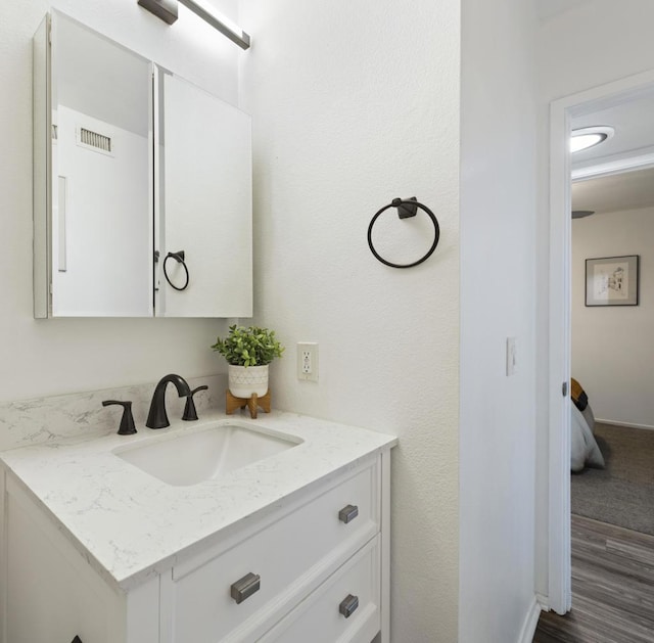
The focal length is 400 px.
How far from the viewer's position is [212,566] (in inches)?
25.4

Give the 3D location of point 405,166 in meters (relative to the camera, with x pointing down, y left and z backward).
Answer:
(-0.42, -0.21, -1.09)

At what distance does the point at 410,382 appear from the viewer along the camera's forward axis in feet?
3.54

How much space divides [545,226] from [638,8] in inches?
33.1

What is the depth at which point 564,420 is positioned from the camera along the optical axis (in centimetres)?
169

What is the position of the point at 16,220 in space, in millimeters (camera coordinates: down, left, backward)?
(-257, 787, -1016)

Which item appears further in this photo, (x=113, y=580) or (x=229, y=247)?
(x=229, y=247)

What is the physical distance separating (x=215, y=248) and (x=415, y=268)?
0.69 meters

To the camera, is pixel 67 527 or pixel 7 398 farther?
pixel 7 398

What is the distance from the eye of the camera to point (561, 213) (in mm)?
1687

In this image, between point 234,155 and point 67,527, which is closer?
point 67,527

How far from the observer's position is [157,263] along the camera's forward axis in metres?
1.21

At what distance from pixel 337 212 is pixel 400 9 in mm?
563

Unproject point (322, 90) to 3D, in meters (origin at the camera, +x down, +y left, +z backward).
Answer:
(-0.74, 0.01, -1.28)

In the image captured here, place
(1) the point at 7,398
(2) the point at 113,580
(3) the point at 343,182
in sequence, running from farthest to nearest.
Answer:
(3) the point at 343,182 → (1) the point at 7,398 → (2) the point at 113,580

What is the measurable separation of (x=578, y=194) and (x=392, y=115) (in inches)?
148

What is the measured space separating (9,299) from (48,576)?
648 mm

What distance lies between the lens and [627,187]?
147 inches

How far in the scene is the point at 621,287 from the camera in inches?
182

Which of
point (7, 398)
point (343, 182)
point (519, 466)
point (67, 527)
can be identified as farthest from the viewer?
point (519, 466)

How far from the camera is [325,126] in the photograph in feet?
4.17

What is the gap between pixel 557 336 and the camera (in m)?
1.70

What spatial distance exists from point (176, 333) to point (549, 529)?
67.9 inches
